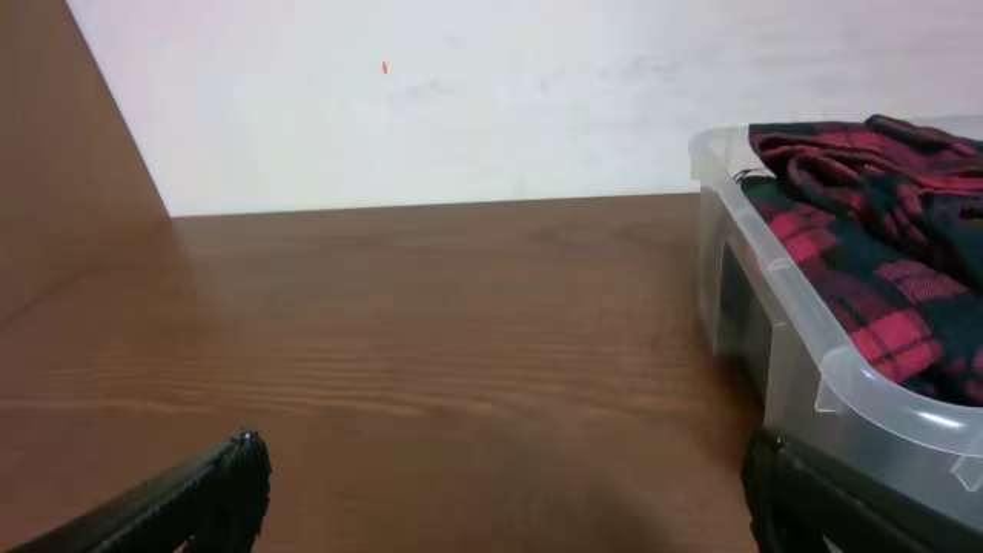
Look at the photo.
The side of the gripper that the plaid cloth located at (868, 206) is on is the right.
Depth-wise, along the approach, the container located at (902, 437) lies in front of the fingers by 0.032 metres.
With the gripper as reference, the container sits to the right.
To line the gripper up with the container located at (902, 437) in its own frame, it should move 0.112 metres to the right and 0.027 metres down.
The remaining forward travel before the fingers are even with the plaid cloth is 0.163 metres.
